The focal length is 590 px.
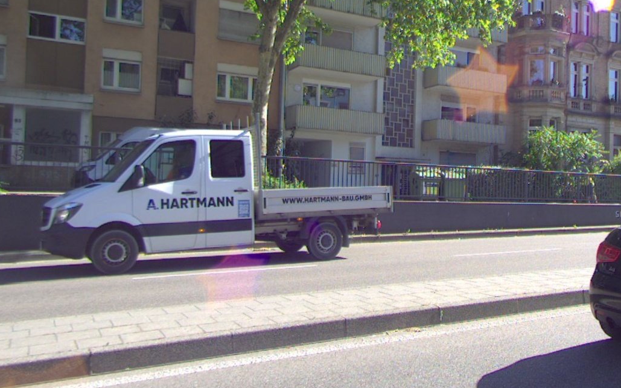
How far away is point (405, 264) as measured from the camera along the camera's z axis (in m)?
9.57

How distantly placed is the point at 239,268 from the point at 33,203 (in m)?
5.38

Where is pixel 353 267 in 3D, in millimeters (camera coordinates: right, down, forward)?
(693, 1097, 9265)

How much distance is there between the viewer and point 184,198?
406 inches

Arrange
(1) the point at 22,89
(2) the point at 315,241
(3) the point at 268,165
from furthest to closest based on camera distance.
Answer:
(1) the point at 22,89 → (2) the point at 315,241 → (3) the point at 268,165

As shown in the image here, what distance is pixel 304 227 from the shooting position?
42.4ft

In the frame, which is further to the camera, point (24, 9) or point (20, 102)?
point (24, 9)

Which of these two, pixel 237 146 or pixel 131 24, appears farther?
pixel 131 24

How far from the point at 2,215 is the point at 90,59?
47.6 feet

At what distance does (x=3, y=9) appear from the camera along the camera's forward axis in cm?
2415

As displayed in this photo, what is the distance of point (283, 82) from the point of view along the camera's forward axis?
1124 inches

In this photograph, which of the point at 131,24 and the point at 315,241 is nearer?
the point at 315,241

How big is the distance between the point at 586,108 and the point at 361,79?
16775 mm

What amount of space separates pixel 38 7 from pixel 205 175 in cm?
1800

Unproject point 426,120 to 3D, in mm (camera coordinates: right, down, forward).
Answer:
(6220, -3773, 31142)

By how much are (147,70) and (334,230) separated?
17423 millimetres

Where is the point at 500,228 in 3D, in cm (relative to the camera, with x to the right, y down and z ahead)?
(551, 96, 1673)

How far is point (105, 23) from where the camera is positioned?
2557 centimetres

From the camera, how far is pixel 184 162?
33.2ft

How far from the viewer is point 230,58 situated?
27.6 metres

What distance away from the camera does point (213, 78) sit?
27495 millimetres

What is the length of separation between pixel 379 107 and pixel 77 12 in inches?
563

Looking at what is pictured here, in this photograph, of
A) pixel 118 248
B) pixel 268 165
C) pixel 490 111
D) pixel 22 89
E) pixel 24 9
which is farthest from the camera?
pixel 490 111
